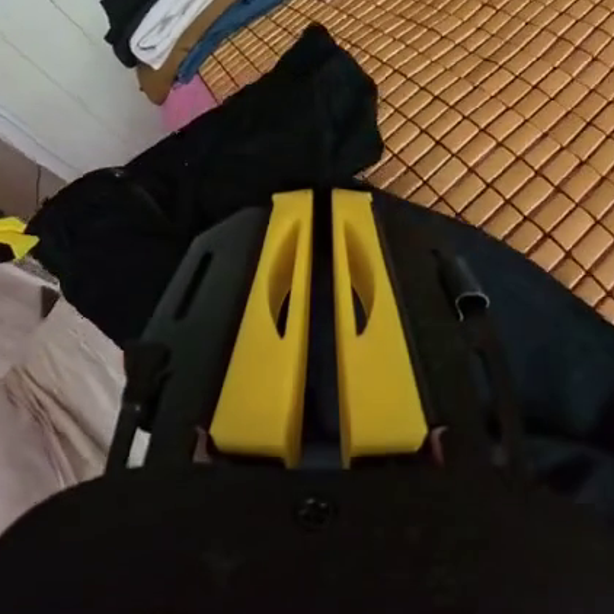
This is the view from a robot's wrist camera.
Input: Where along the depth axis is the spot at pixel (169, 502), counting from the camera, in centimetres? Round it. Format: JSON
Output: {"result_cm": 5}
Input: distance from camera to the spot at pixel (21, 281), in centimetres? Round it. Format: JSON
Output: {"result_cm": 133}
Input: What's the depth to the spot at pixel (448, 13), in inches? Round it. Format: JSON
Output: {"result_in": 15}
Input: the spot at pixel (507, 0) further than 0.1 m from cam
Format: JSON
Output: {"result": true}
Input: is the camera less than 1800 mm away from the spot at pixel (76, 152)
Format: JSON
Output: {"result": true}
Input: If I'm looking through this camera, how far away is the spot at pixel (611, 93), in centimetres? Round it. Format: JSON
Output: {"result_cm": 28}
